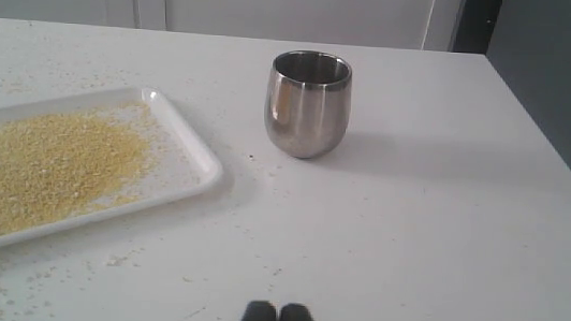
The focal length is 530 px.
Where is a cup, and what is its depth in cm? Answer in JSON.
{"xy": [308, 89], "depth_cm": 41.9}
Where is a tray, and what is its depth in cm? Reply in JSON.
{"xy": [185, 170], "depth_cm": 44.7}
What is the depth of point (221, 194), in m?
0.42
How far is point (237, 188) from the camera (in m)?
0.43
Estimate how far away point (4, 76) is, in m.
0.58
